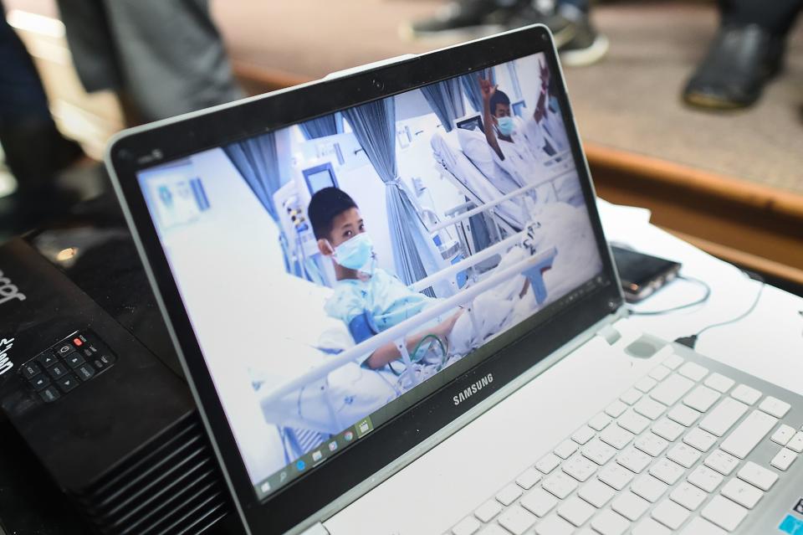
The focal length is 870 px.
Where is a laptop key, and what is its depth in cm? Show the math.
Pixel: (748, 434)
Opposite edges: (727, 451), (771, 416)
Size in the image = sqrt((771 - 727)^2 + (451 - 416)^2) = 56 px
Actual size ≈ 4.5 cm
Depth = focal length * actual size / size in the image = 870 * 4.5 / 56 = 69.9 cm
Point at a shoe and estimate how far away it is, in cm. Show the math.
Pixel: (735, 69)
Opposite edges: (691, 105), (776, 35)
Size in the image = sqrt((776 - 691)^2 + (105 - 35)^2) = 110 px
Actual size ≈ 18.6 cm
Depth = focal length * actual size / size in the image = 870 * 18.6 / 110 = 147.1 cm
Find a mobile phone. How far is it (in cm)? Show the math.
Pixel: (642, 273)
Opposite edges: (616, 267), (672, 279)
Size in the image = sqrt((672 - 616)^2 + (279 - 267)^2) = 57 px
Actual size ≈ 5.8 cm
Depth = focal length * actual size / size in the image = 870 * 5.8 / 57 = 88.5 cm
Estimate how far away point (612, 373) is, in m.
0.757
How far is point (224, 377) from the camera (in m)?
0.610
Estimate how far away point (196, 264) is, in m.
0.605
